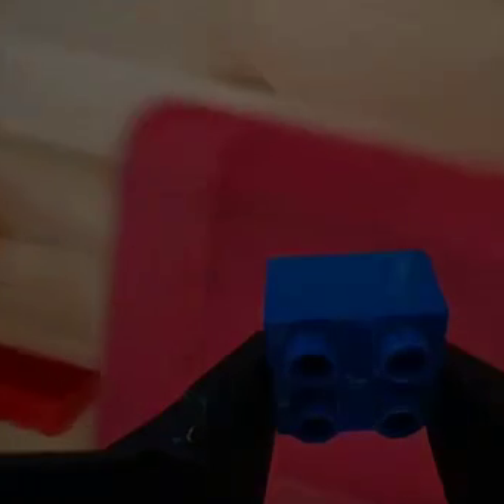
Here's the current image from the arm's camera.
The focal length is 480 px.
Prompt: How far away from the viewer does the small blue block at 355,305 sit?
Response: roughly 3.3 inches

Prompt: how wide the small blue block at 355,305 is?
Response: roughly 1.2 inches

Prompt: How far into the scene is the red block at 30,390, counting from the camera?
Response: roughly 8.9 inches

